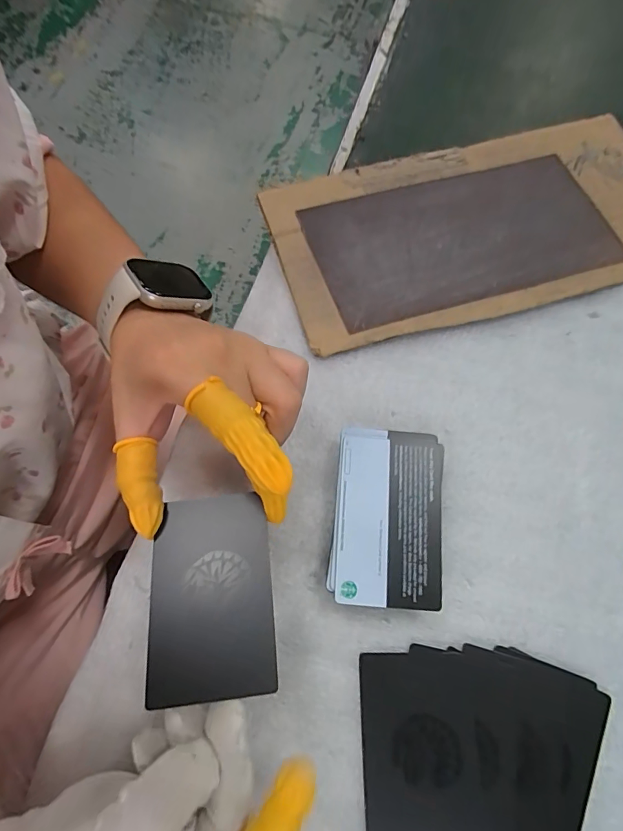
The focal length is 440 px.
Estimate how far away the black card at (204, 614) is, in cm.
19.6
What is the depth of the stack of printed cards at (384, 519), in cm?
23.7
